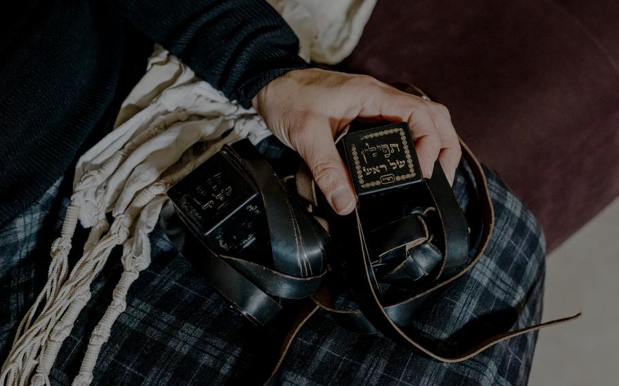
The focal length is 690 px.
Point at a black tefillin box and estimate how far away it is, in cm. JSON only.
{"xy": [222, 205], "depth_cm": 43.8}
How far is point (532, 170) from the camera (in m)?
0.559
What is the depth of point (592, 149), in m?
0.558
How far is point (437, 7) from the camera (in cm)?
57.2
